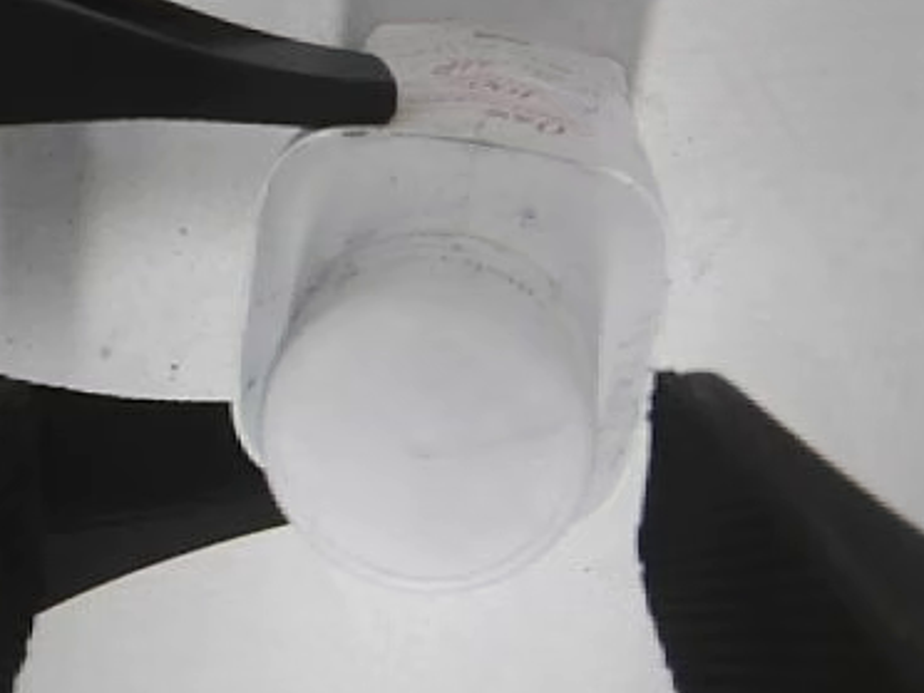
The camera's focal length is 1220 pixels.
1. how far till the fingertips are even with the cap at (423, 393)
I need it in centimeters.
1.3 cm
